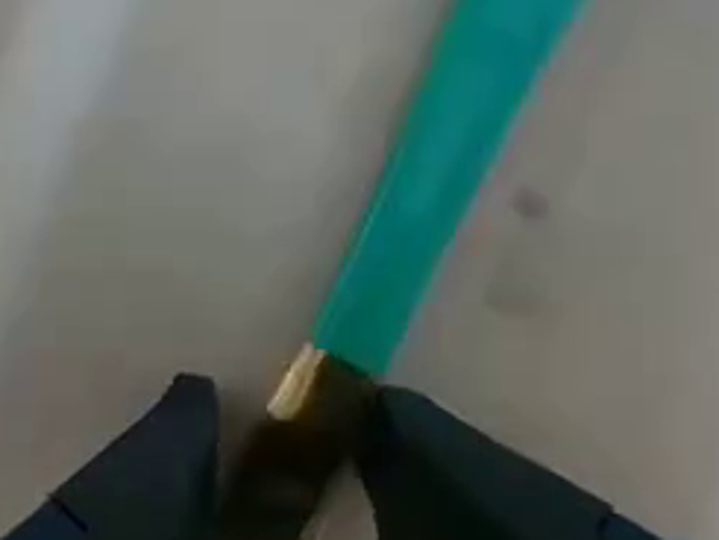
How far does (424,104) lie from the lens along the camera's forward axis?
0.290 ft

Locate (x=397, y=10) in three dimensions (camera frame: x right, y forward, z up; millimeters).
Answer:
(3, 90, 24)

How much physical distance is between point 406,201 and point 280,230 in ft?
0.04

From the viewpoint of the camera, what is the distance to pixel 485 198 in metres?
0.09

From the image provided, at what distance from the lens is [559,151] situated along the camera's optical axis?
0.305 feet

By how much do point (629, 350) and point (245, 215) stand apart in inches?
1.55

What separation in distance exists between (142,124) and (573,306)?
4.4cm

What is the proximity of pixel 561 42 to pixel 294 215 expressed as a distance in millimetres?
29

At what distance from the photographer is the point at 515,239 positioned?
92 mm

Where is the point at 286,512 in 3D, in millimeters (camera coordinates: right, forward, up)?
(-7, 88, -22)

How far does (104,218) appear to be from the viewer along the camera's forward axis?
8.5 cm

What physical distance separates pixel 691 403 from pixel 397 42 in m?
0.04

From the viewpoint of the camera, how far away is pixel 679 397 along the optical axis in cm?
9.9

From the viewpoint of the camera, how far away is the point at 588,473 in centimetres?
9.7

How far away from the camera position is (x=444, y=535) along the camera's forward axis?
0.08m

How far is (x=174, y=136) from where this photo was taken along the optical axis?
86 mm

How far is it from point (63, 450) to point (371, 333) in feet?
0.10

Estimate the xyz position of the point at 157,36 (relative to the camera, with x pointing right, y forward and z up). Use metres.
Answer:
(-0.018, 0.085, 0.021)
